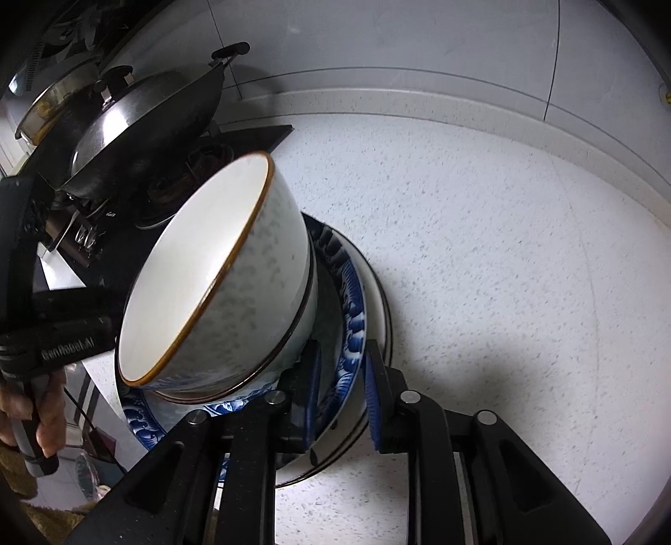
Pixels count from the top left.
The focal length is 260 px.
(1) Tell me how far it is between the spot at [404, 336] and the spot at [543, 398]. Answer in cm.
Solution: 13.2 cm
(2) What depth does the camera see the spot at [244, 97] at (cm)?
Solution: 39.1 cm
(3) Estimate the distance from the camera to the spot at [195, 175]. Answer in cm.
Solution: 34.6 cm
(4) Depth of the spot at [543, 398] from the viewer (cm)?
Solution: 13.8 cm
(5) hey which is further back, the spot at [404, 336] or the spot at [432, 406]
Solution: the spot at [404, 336]
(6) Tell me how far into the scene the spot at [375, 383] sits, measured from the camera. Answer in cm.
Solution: 8.8 cm
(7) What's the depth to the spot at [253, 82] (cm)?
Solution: 35.9 cm
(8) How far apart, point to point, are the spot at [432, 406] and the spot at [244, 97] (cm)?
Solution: 56.1 cm
